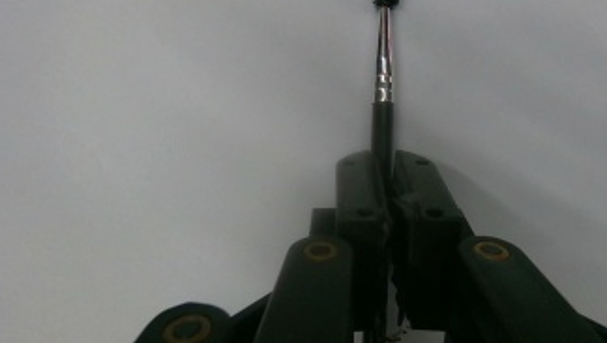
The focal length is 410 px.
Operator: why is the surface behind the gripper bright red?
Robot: it isn't red, the surface is a plain light grey.
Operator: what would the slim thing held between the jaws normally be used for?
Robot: it looks like a small brush, normally used for putting on makeup or paint.
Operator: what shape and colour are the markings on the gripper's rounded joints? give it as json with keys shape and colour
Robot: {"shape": "ring", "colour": "gold"}
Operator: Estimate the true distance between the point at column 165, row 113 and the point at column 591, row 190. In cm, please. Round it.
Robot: 12 cm
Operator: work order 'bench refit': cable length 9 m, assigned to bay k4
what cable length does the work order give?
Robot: 9 m
